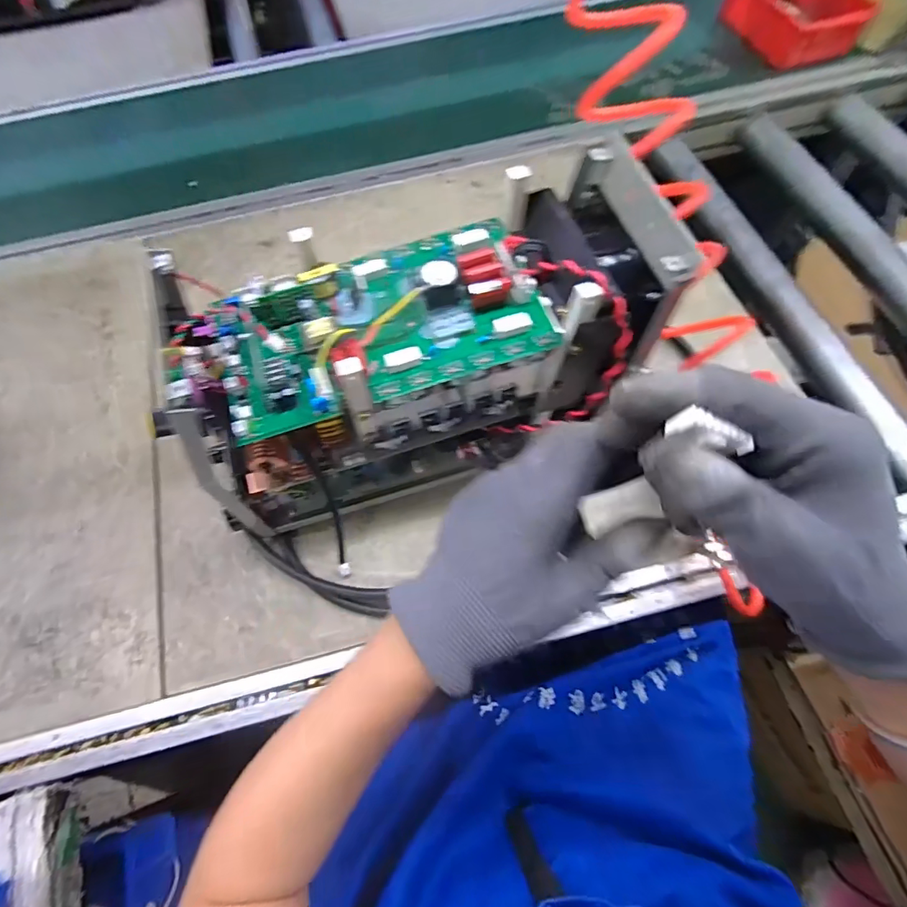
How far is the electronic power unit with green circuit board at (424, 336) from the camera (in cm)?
41.2
